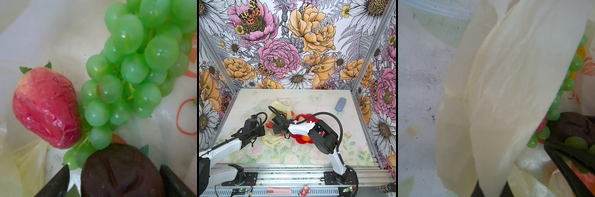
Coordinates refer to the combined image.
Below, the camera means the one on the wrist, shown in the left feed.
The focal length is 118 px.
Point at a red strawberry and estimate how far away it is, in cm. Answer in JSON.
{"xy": [46, 106], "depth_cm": 8.6}
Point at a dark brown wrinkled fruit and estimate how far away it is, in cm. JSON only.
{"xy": [122, 177], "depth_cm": 7.1}
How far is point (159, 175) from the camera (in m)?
0.078
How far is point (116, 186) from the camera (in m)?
0.068
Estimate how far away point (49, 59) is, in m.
0.150
